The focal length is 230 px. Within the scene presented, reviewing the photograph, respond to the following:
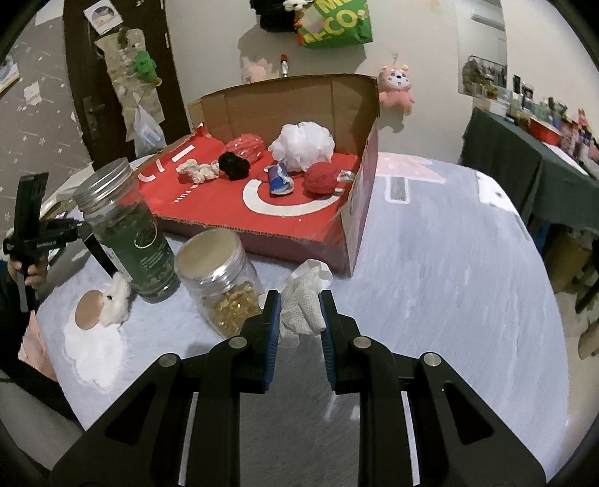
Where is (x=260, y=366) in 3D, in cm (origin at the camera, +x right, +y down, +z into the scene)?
(-1.3, 4.3, 6.9)

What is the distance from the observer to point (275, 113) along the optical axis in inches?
14.38

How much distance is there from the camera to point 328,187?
0.251 m

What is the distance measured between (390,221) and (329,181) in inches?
3.14

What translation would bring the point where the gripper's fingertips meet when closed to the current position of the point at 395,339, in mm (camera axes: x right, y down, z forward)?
(66, 32, 8)

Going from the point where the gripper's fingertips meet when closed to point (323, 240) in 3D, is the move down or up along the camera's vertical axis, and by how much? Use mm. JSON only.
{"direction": "up", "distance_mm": 36}

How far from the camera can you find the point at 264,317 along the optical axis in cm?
9.3

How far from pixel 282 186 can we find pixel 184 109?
161.3 centimetres

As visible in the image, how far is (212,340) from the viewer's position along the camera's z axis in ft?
0.502

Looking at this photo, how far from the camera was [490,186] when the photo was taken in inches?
10.42

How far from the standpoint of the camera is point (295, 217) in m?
0.249

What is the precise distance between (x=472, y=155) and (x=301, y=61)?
38.84 inches

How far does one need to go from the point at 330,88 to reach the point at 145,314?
38.4 centimetres

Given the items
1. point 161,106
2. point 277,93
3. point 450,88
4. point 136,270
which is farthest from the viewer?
point 161,106

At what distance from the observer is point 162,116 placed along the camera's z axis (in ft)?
3.875

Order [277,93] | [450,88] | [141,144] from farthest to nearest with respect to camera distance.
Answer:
[141,144], [450,88], [277,93]

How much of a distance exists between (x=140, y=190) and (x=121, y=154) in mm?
1092

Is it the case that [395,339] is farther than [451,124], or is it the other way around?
[451,124]

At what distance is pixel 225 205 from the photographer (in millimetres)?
284

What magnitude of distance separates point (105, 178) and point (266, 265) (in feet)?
0.501

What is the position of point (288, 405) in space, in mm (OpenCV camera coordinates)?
(-6, 101, 113)

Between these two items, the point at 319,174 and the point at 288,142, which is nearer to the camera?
the point at 319,174

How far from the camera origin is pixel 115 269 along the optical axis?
8.49 inches

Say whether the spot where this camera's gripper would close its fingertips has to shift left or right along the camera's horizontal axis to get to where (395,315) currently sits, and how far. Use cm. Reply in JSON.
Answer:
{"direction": "right", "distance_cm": 7.0}

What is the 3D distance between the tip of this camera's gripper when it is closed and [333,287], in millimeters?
56

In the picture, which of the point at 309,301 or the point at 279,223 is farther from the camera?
the point at 279,223

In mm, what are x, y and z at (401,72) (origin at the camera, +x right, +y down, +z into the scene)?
(474, -763, 778)
